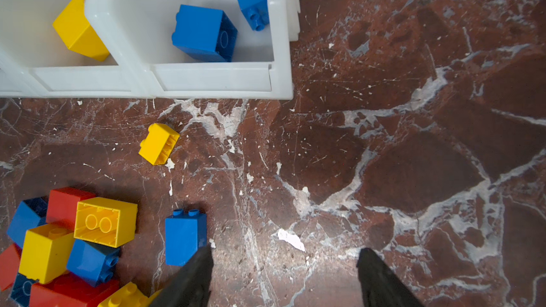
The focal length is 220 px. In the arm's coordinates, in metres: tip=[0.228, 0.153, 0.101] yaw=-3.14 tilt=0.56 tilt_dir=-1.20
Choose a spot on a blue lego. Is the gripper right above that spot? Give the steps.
Blue lego: at (186, 226)
Where the gripper would land: (305, 201)
Error right in the image ~ -0.103 m
Error up in the image ~ -0.020 m
Image right, in the arm's axes = (cos(yaw), sin(yaw)) = (cos(-3.14), sin(-3.14)) = (-1.000, -0.002)
Image up, in the arm's axes = (-sin(yaw), cos(yaw)) = (0.002, -1.000)
Move = error right * image right + error up * image up = -0.103 * (-1.000, -0.002) + (-0.020) * (0.002, -1.000) = (0.103, 0.020) m
New position = tip + move = (0.228, 0.153) + (0.103, 0.020) = (0.331, 0.173) m
Length of the move = sqrt(0.103**2 + 0.020**2) = 0.105 m
Lined up (within 0.02 m)? 0.105 >= 0.02, so no
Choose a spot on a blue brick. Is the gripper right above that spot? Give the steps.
Blue brick: at (205, 31)
Where the gripper would land: (305, 201)
Error right in the image ~ -0.074 m
Error up in the image ~ 0.130 m
Image right, in the arm's axes = (cos(yaw), sin(yaw)) = (cos(-3.14), sin(-3.14)) = (-1.000, -0.002)
Image up, in the arm's axes = (-sin(yaw), cos(yaw)) = (0.002, -1.000)
Move = error right * image right + error up * image up = -0.074 * (-1.000, -0.002) + 0.130 * (0.002, -1.000) = (0.074, -0.130) m
New position = tip + move = (0.228, 0.153) + (0.074, -0.130) = (0.302, 0.023) m
Length of the move = sqrt(0.074**2 + (-0.130)**2) = 0.150 m
Lined up (within 0.02 m)? 0.150 >= 0.02, so no
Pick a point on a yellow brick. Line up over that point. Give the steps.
Yellow brick: at (49, 240)
Where the gripper would land: (305, 201)
Error right in the image ~ -0.234 m
Error up in the image ~ -0.037 m
Image right, in the arm's axes = (cos(yaw), sin(yaw)) = (cos(-3.14), sin(-3.14)) = (-1.000, -0.002)
Image up, in the arm's axes = (-sin(yaw), cos(yaw)) = (0.002, -1.000)
Move = error right * image right + error up * image up = -0.234 * (-1.000, -0.002) + (-0.037) * (0.002, -1.000) = (0.234, 0.037) m
New position = tip + move = (0.228, 0.153) + (0.234, 0.037) = (0.462, 0.190) m
Length of the move = sqrt(0.234**2 + 0.037**2) = 0.237 m
Already lined up (within 0.02 m)? 0.237 >= 0.02, so no
